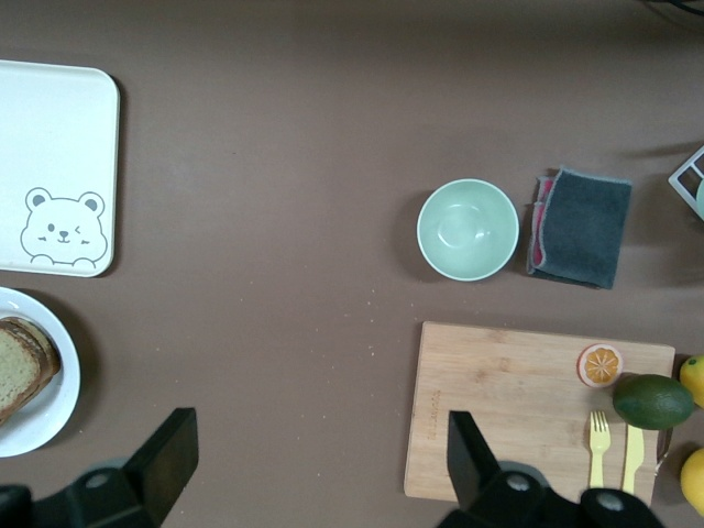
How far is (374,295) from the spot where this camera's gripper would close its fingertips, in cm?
40.1

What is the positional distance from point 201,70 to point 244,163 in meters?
0.130

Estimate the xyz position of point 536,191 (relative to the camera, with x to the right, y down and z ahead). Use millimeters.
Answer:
(235, -96, 549)

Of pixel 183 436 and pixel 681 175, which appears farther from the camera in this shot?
pixel 681 175

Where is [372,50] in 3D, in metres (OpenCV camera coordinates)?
(0.022, -0.275, 0.540)

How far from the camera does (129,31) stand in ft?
1.778

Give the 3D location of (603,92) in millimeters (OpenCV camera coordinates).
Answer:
(318, -221, 539)

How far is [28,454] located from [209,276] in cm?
36.0

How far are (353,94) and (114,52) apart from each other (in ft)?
1.027

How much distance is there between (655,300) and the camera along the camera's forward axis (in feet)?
1.827

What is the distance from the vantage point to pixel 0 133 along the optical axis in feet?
1.812

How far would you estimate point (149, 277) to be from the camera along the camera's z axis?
1.856 ft

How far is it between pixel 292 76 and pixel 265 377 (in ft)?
1.302

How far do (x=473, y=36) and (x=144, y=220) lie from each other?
0.487 meters

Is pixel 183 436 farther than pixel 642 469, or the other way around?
pixel 642 469

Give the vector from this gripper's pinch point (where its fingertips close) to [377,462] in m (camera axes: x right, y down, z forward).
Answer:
(0.042, 0.209, 0.415)

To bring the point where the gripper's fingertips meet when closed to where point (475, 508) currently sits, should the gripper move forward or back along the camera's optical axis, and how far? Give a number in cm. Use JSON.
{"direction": "back", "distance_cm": 6.9}

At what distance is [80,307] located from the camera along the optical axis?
1.870ft

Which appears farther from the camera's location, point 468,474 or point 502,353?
point 502,353

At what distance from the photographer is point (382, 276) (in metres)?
0.561

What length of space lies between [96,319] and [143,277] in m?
0.088

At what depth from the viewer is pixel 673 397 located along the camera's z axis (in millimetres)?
492

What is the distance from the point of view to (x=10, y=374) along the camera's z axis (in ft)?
1.727

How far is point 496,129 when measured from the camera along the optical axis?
21.42 inches

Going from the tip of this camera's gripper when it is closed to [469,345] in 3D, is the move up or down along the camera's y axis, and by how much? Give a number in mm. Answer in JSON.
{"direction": "down", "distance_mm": 44}
